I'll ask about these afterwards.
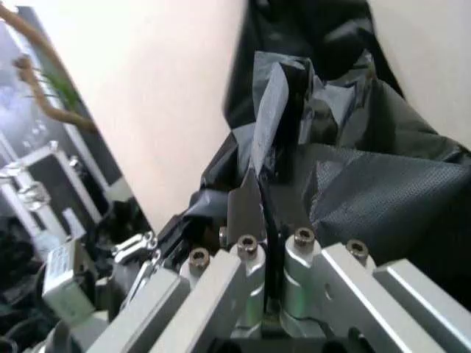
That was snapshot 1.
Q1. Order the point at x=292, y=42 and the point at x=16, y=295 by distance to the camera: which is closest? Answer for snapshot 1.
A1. point at x=292, y=42

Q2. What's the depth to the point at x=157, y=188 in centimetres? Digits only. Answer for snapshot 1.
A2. 72.4

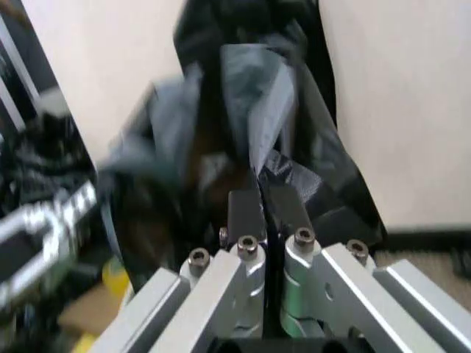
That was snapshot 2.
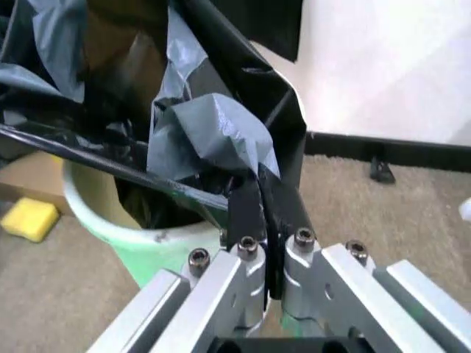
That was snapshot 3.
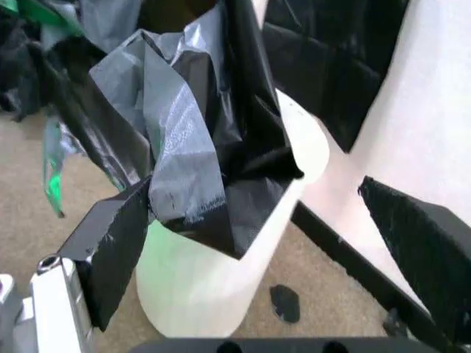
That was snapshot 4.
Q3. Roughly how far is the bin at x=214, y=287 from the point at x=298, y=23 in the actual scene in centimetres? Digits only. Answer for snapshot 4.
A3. 42.5

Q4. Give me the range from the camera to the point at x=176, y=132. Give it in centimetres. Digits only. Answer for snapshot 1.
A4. 61.6

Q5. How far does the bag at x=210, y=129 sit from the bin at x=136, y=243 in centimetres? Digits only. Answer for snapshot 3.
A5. 9.7

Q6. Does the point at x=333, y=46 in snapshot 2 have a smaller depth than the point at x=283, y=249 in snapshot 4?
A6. Yes

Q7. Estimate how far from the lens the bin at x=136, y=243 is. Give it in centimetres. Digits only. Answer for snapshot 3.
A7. 17.9

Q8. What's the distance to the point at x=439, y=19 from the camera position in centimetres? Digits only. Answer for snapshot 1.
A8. 33.7

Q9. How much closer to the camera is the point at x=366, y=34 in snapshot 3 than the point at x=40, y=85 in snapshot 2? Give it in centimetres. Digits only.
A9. 68.7

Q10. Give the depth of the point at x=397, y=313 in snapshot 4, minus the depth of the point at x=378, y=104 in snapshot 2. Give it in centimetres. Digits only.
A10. 7.5

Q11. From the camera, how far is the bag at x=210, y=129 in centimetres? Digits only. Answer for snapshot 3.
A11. 12.8

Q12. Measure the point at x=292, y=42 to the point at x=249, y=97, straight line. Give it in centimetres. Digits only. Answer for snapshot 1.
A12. 9.9

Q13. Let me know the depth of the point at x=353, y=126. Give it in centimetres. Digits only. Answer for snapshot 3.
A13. 55.7

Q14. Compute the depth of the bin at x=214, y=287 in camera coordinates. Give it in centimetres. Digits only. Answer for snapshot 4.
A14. 29.2

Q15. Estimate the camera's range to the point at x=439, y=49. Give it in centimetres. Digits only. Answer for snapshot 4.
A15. 39.3

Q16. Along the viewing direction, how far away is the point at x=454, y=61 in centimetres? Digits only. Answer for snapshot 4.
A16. 38.2

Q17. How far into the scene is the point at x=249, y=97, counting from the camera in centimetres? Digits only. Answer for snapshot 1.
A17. 44.0

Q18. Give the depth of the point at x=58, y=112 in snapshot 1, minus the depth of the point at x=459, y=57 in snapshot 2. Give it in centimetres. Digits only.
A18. 70.4

